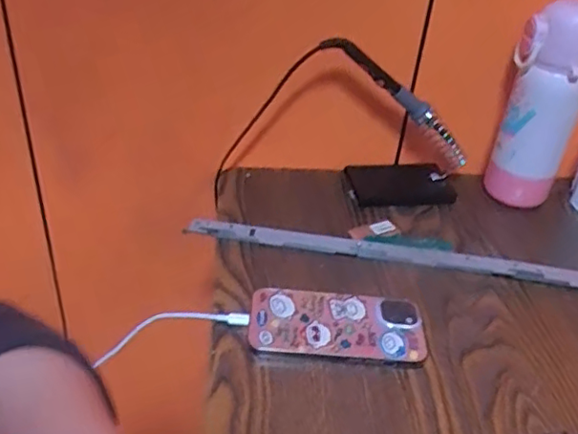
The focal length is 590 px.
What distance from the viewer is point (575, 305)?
0.538 metres

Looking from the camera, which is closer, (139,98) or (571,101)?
(571,101)

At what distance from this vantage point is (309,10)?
0.677 m

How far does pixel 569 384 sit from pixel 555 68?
0.939ft

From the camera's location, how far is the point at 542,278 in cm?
55.9

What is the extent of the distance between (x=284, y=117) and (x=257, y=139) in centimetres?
4.4

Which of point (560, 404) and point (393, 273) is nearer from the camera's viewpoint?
point (560, 404)

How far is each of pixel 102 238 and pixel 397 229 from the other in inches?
25.20

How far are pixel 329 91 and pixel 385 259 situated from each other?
19.0 centimetres

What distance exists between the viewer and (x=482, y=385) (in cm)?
46.5

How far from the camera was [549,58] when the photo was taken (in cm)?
55.8

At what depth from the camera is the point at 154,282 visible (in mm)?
1181

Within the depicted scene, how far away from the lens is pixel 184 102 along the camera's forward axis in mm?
756

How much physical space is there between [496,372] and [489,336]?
0.037 metres

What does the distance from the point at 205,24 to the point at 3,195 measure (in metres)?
0.392

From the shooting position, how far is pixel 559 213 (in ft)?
2.200

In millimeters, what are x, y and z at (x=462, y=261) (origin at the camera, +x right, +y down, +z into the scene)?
(168, 43, 575)

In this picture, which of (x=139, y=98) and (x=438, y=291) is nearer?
(x=438, y=291)

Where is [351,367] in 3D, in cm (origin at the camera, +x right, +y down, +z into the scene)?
(4.9, 11.9, 47.1)

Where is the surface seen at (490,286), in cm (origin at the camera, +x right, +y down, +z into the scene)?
(18.8, 6.5, 55.7)

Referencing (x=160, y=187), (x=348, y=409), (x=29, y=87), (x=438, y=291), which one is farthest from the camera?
(x=160, y=187)

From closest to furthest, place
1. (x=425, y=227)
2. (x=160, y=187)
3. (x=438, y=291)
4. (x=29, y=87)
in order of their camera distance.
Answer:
(x=438, y=291) < (x=425, y=227) < (x=29, y=87) < (x=160, y=187)

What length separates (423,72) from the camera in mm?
633
